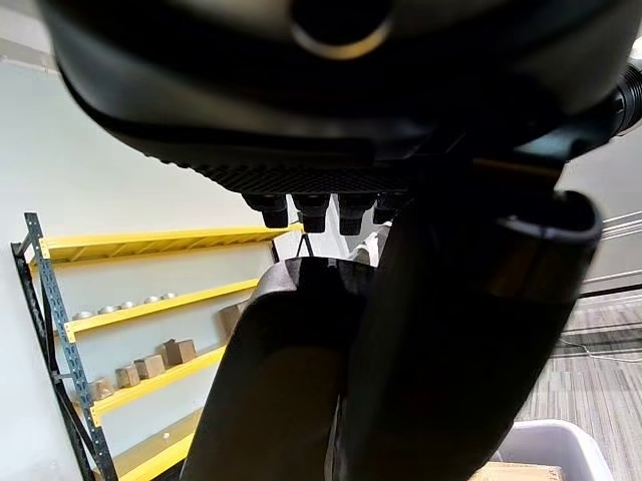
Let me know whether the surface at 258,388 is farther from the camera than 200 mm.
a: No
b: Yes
a
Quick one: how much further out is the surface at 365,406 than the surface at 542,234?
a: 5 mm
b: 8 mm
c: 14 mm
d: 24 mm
d
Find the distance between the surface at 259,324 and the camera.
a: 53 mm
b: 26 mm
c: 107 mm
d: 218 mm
c
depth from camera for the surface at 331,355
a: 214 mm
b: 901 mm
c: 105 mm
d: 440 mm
c
